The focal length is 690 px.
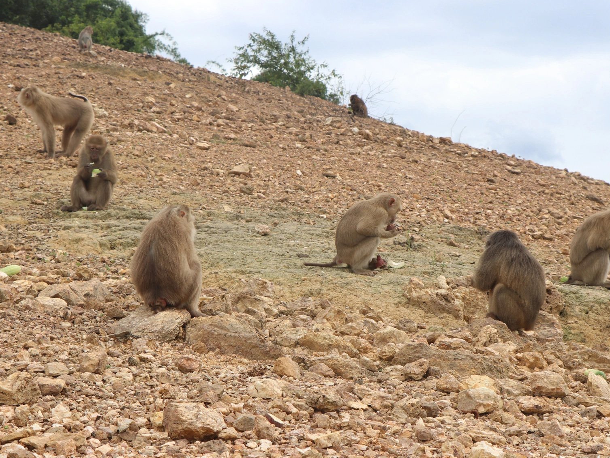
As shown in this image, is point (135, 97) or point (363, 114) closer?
point (135, 97)

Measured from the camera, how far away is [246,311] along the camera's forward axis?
6.83 metres

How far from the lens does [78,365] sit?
4939 mm

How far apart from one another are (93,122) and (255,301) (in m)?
10.5

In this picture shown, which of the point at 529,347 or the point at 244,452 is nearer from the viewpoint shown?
the point at 244,452

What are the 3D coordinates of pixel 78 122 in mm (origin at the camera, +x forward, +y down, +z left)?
(14992, -2273, 4852)

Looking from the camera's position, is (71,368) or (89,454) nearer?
(89,454)

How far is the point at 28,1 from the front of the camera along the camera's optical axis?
28553 mm

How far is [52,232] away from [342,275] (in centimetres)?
421

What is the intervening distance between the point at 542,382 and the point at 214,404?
257 cm

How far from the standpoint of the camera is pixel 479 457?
3927 mm

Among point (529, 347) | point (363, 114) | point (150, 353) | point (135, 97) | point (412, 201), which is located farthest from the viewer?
point (363, 114)

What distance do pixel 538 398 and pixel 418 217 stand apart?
8297mm

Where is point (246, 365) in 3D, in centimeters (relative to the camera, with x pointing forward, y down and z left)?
(543, 107, 46)

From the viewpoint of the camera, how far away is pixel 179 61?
27.9m

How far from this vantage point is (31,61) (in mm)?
19940

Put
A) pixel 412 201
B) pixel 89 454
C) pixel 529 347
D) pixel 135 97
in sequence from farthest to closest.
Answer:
pixel 135 97, pixel 412 201, pixel 529 347, pixel 89 454

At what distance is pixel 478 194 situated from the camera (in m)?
15.6

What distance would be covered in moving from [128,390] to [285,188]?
31.7 ft

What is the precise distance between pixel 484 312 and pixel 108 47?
19.4 meters

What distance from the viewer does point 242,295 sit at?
7.11 metres

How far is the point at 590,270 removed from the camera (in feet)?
32.9

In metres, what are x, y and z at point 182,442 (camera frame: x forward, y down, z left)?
(4.06, 1.25, 0.72)
